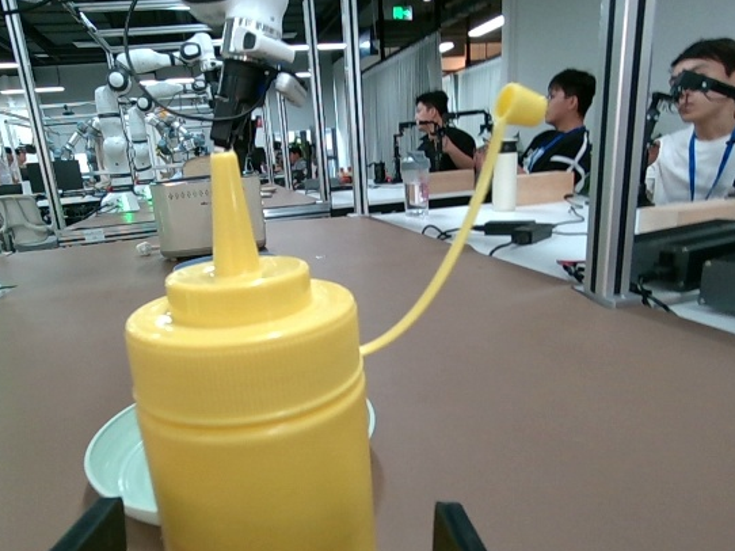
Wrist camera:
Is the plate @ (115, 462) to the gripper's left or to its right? Left
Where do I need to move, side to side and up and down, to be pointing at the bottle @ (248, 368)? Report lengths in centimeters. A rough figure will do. 0 cm to the left; 6 cm up
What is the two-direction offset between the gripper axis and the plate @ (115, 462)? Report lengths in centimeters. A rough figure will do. 13 cm to the left; 6 cm down
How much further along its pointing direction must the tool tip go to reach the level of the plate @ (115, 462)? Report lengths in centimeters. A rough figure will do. 19 cm
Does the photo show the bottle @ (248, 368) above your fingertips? Yes
